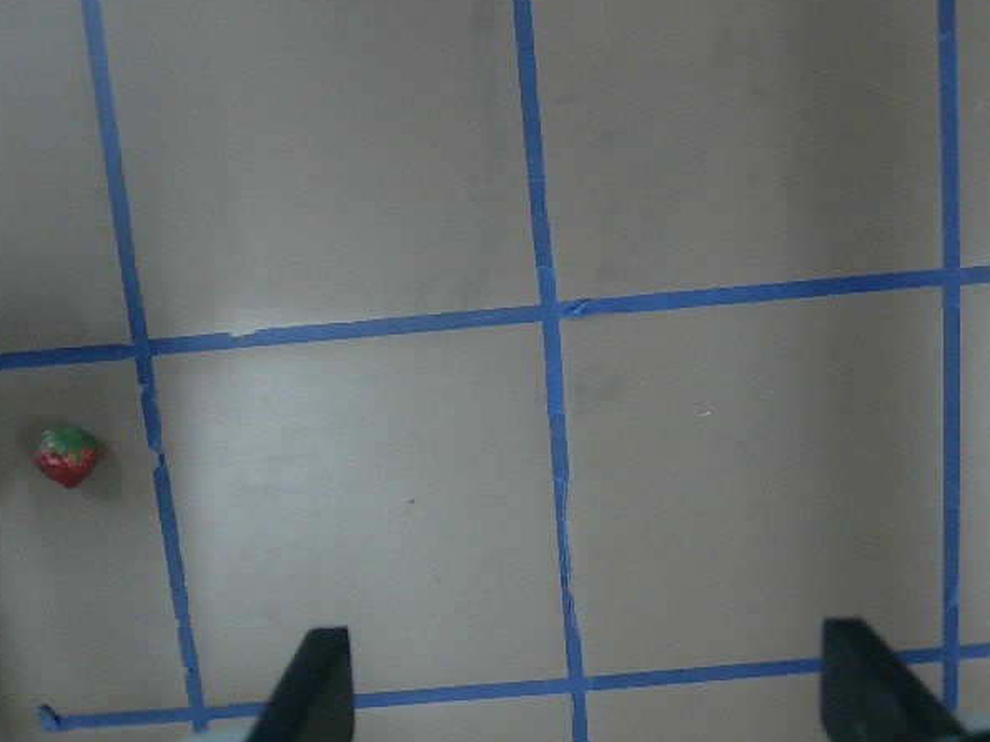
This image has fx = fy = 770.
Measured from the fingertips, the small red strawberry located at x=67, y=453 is 39.2 cm away.
